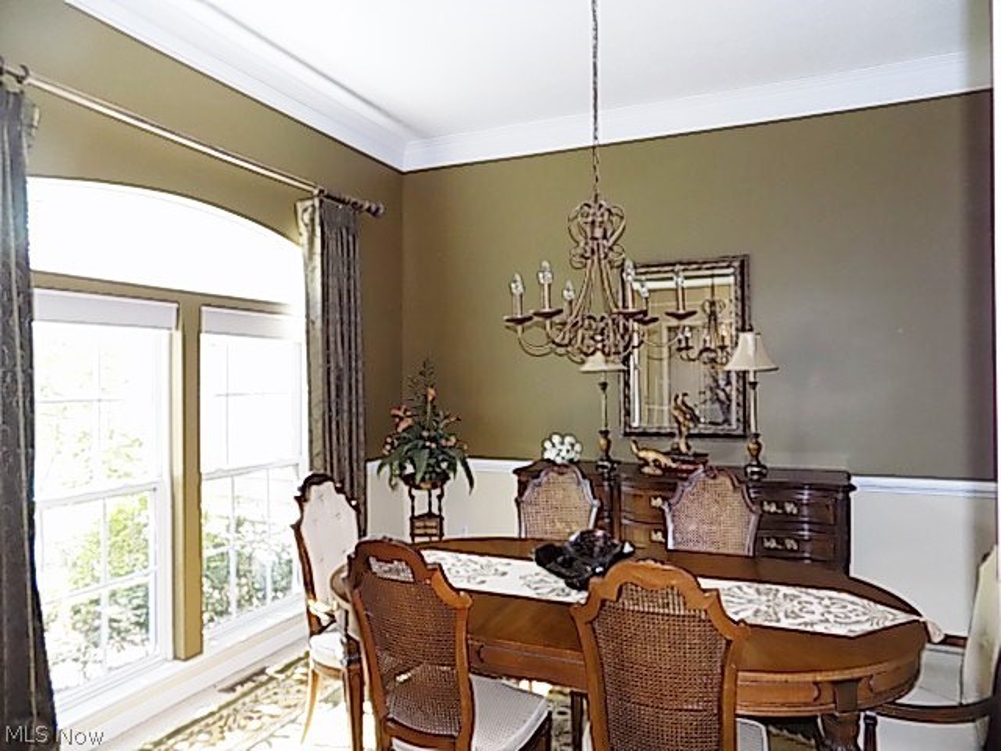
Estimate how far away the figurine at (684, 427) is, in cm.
369.4
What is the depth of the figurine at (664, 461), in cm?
369.4
